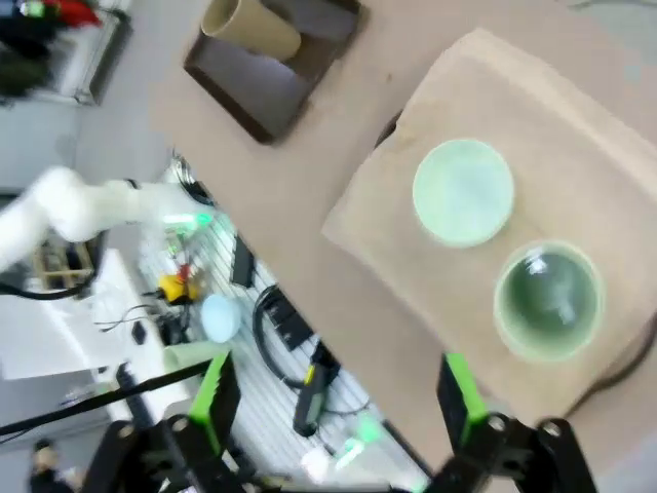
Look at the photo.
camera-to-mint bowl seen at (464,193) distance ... 402 millimetres
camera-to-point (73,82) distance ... 2971 millimetres
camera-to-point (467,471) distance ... 72 millimetres
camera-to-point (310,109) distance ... 558 millimetres
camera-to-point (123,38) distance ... 2833 millimetres
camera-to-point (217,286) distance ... 903 millimetres
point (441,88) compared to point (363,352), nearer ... Point (441,88)
